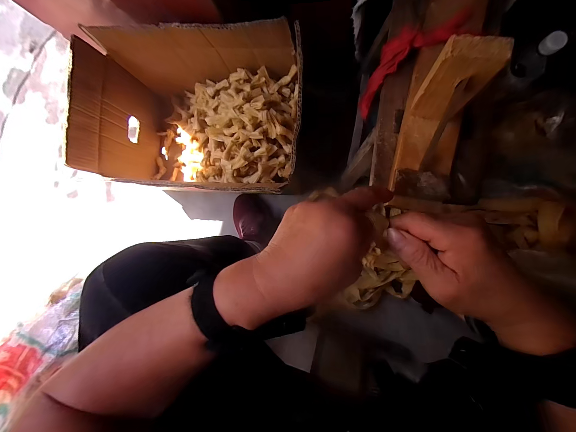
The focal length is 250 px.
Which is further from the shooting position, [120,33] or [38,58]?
[38,58]

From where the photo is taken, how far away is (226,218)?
702 millimetres

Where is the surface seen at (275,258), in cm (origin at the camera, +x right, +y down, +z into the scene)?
(-0.9, 3.3, 18.7)

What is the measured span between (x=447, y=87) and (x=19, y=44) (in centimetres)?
162.0

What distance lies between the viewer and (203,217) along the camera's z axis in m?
0.73

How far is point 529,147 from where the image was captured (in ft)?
1.59

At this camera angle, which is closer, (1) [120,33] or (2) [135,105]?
(1) [120,33]

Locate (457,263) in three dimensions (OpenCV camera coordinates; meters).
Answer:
(0.124, 0.034, 0.179)

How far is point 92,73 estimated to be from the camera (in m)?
0.52

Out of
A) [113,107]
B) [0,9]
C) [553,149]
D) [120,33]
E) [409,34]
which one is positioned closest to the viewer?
[409,34]

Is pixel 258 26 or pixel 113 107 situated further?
pixel 113 107

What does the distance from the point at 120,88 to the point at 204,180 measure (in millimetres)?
293

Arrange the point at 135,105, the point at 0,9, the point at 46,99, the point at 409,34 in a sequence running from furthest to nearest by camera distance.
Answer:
the point at 0,9, the point at 46,99, the point at 135,105, the point at 409,34

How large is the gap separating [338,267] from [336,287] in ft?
0.06

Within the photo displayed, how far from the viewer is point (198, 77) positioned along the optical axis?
62.2 cm

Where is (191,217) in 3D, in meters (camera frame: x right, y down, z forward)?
(-0.295, 0.004, 0.753)

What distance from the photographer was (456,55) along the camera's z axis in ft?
0.61

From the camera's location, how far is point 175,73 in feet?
2.04

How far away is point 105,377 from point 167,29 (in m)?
0.55

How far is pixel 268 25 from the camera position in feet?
1.41

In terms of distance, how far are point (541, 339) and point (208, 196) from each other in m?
0.69

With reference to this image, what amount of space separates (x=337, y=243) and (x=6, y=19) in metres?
1.80

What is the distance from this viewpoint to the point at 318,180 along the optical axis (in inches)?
24.63
